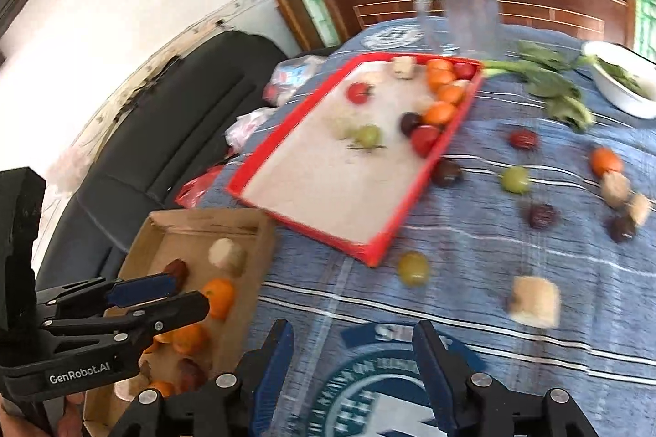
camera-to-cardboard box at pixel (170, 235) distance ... 13 inches
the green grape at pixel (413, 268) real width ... 1 inch
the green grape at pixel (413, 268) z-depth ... 8 inches
